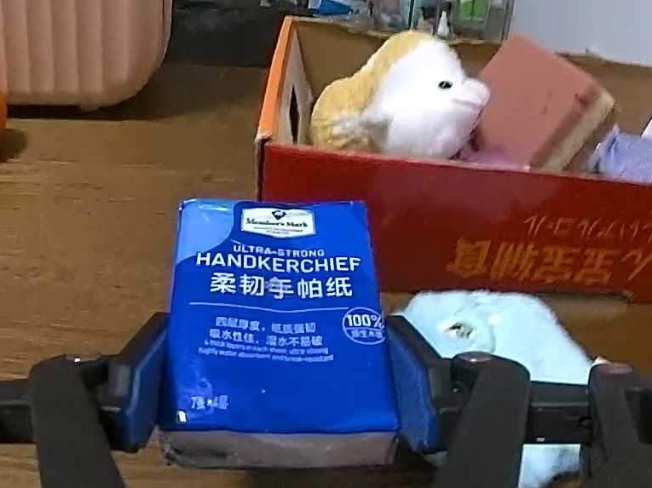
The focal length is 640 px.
Q1. If the camera were centred on the light blue plush toy and should pan to centre the blue tissue pack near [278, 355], which pan direction would be an error, left or right?
A1. right

Q2. Wiping the photo from its right edge toward its left edge, which gets reached sooner, the light blue plush toy or the blue tissue pack?
A2. the light blue plush toy

Q3. Of the blue tissue pack and the light blue plush toy, is the blue tissue pack the one that isn't nearer the camera?
A3. no

Q4. Cutting a taut straight cable from the camera to each object, which object, the light blue plush toy or the blue tissue pack, gets the shorter cable?
A4. the blue tissue pack

